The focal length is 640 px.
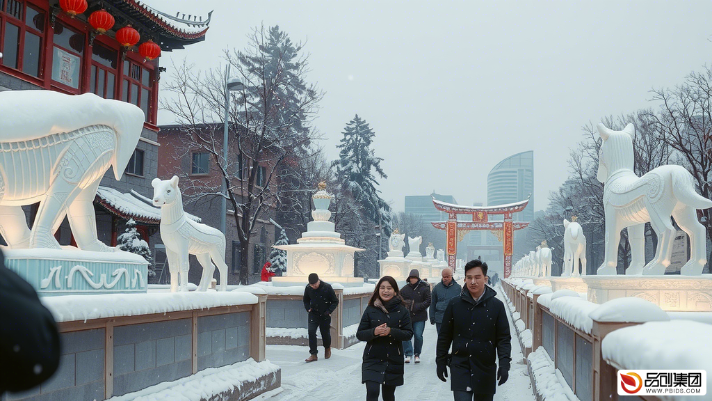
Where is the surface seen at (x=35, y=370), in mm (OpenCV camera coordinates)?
(-585, 308, 1167)

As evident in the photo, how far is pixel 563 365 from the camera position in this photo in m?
7.21

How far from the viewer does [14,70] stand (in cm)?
1752

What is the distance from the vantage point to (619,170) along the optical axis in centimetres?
901

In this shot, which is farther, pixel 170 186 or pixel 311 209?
pixel 311 209

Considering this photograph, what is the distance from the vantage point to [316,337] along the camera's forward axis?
39.5 ft

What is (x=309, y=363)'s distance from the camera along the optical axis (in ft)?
38.3

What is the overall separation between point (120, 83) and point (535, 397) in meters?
18.3

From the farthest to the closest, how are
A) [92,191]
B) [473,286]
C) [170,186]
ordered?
[170,186], [92,191], [473,286]

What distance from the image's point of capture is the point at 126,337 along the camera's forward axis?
19.2 feet

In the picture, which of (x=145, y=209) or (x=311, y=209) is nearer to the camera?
(x=145, y=209)

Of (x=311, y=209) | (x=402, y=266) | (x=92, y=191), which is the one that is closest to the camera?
(x=92, y=191)

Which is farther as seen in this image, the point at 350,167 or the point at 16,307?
the point at 350,167

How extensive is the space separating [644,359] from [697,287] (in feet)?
17.8

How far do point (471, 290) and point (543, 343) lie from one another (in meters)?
5.52

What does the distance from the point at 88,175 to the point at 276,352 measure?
733 cm

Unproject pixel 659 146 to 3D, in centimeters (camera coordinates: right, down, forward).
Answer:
(1356, -241, 2861)

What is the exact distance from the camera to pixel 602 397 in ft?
14.0

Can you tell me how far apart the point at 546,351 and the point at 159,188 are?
19.9 ft

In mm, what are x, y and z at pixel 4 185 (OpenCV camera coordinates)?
(-3351, -143, 6105)

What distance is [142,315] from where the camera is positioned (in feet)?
19.6

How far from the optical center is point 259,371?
28.1 ft

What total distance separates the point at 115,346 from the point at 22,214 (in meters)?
1.83
